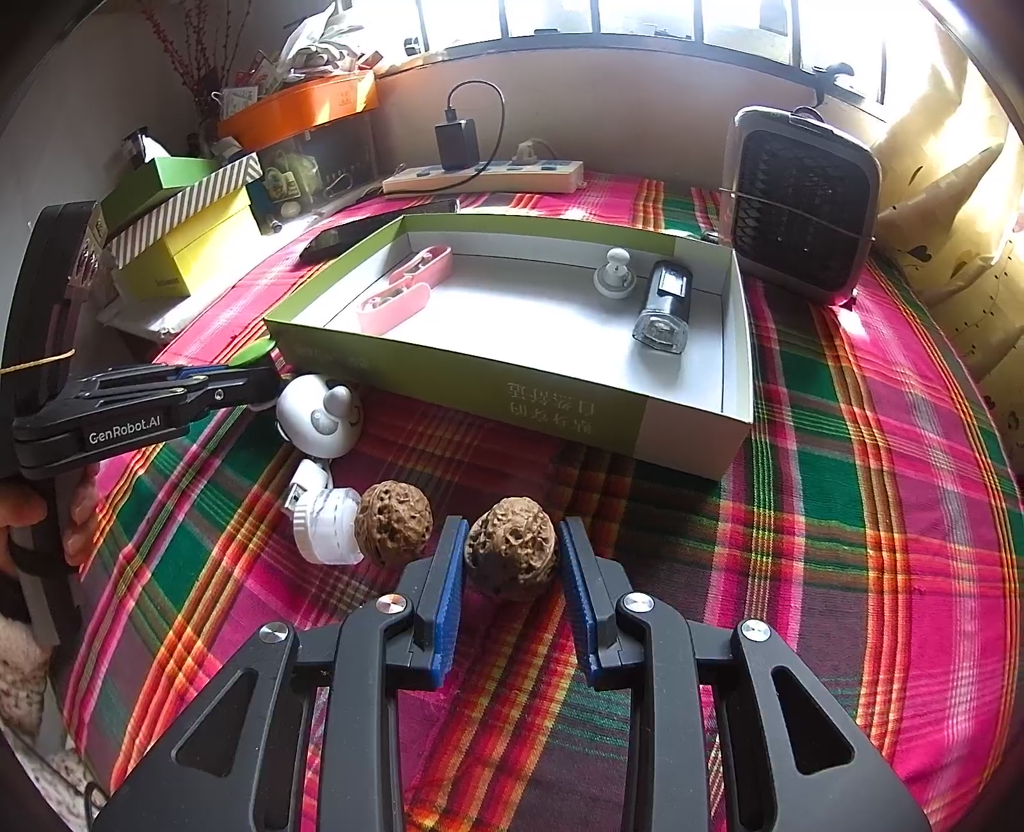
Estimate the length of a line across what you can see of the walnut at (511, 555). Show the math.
True span ≈ 3.0 cm
Edge pixels: (511, 497), (511, 600)
Apparent span = 600 - 497 = 103 px
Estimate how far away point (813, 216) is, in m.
0.170
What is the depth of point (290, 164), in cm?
43.8
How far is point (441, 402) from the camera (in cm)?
17.2
